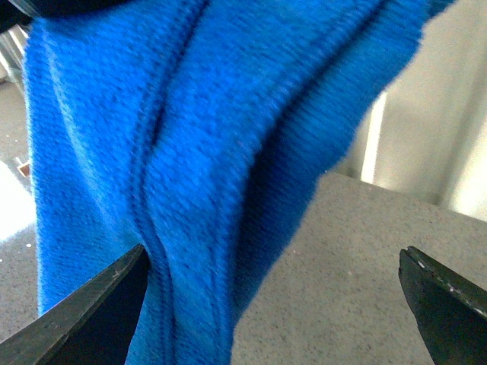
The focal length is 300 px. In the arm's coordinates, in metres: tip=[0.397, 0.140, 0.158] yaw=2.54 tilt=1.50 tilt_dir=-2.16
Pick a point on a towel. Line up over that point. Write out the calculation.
Towel: at (191, 152)
Where the gripper would land: (267, 254)
Offset right in the picture ≈ -0.015 m
Offset up in the picture ≈ -0.004 m
Picture right, in the arm's axes = (cos(yaw), sin(yaw)) = (cos(2.54), sin(2.54)) = (-0.824, 0.566)
Picture up, in the arm's axes = (-sin(yaw), cos(yaw)) = (-0.566, -0.824)
Move = offset right × picture right + offset up × picture up = -0.015 × (-0.824, 0.566) + (-0.004) × (-0.566, -0.824) = (0.015, -0.005) m
New position = tip + move = (0.397, 0.140) + (0.015, -0.005) = (0.412, 0.135) m
Distance to move = √(0.015² + (-0.005)²) = 0.016 m
Lined up before moving (within 0.02 m)? 0.016 < 0.02, so yes
